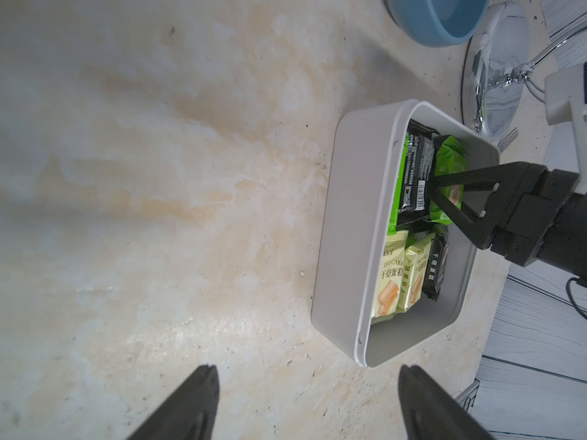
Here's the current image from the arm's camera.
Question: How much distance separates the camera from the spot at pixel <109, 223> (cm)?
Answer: 12.1 centimetres

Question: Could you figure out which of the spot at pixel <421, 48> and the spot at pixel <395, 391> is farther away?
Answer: the spot at pixel <395, 391>

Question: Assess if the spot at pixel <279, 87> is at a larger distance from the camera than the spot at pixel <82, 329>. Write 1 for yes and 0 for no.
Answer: 1

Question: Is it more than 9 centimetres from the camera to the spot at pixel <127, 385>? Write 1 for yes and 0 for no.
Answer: 1

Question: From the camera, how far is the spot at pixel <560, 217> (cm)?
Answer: 15.8 centimetres

